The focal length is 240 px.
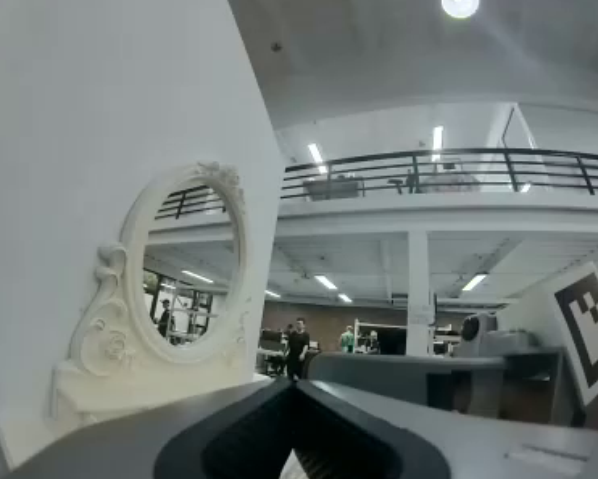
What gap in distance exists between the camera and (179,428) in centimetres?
5.7

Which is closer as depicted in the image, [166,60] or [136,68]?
[136,68]

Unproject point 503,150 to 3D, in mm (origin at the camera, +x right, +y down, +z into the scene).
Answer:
(3134, -1431, 3085)

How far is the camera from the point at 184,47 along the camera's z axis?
2.426 feet

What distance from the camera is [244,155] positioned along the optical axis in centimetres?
110.2

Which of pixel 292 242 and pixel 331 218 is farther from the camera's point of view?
pixel 292 242

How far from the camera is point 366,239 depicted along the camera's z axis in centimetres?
329.6

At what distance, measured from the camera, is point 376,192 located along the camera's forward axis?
3.522 metres

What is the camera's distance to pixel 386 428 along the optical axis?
0.061 m

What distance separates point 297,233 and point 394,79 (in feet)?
10.713

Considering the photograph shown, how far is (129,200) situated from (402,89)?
15.969 ft

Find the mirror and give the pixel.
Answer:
(187, 266)

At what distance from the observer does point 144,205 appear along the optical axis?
22.49 inches

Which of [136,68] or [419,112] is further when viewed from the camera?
[419,112]

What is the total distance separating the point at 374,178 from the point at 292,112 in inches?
96.73

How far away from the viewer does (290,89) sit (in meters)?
4.404

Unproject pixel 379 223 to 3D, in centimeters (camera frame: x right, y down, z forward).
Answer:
(104.4, -21.9, 309.9)

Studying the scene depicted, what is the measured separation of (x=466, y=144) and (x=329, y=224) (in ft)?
11.970
